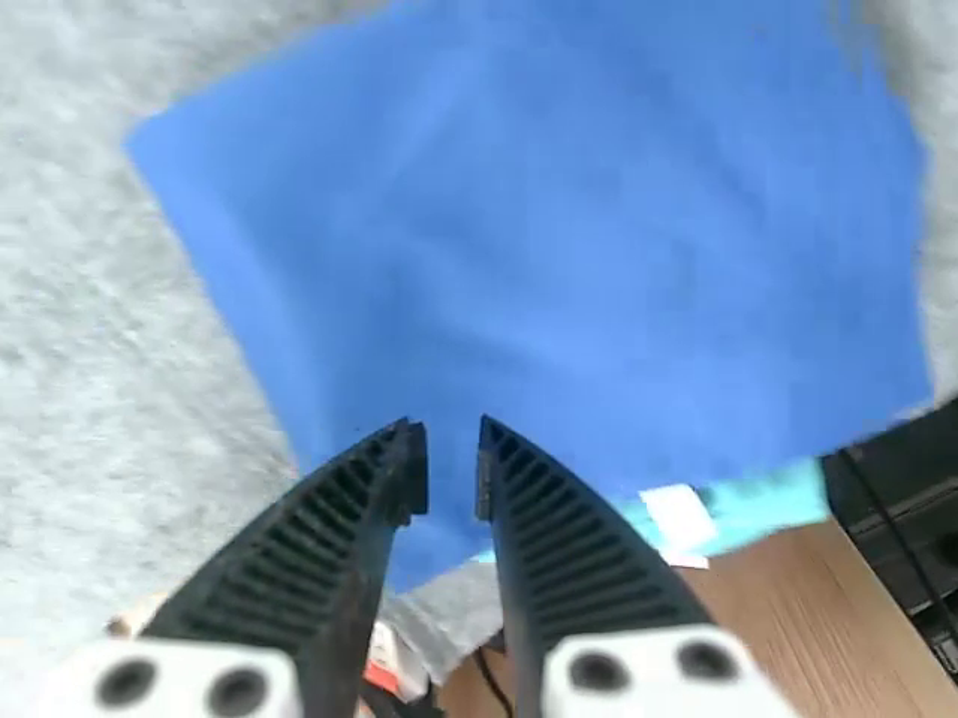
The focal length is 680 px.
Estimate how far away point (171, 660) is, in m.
0.07
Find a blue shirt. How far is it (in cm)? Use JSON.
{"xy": [569, 255], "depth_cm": 20.6}
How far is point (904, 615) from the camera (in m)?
0.31
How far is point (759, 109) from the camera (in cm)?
18.6
